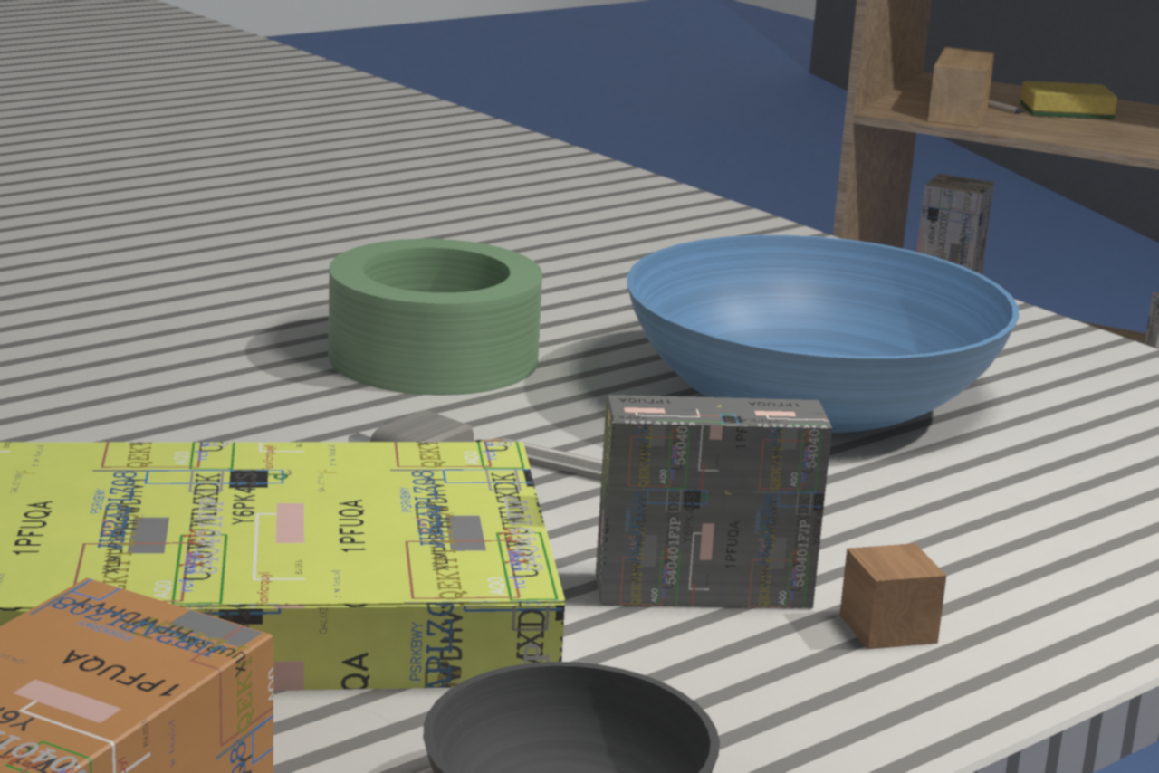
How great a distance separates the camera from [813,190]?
4599 mm

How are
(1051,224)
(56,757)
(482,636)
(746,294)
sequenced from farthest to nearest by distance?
1. (1051,224)
2. (746,294)
3. (482,636)
4. (56,757)

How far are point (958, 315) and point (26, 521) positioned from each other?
500 mm

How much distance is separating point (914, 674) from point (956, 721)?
0.035m

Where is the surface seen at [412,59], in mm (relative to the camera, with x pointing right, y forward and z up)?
(-474, 5714, 928)

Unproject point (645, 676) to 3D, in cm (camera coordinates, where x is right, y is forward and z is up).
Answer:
(2.2, 67.9, -9.8)

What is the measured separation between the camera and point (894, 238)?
9.165 feet

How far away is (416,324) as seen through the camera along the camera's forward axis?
3.234 ft

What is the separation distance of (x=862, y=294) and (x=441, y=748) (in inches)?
19.77

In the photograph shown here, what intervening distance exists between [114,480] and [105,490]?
10mm

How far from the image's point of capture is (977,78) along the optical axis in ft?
8.011

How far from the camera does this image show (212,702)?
0.604 m

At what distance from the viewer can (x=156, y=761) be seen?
1.914 ft

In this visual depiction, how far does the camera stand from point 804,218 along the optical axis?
437.4cm

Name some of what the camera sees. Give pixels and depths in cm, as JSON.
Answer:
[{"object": "box", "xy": [711, 501], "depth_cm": 78.1}, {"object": "block", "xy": [892, 596], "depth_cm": 76.6}]

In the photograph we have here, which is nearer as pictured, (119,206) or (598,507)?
(598,507)

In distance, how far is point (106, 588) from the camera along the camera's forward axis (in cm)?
64.9

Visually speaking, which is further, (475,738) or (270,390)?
(270,390)
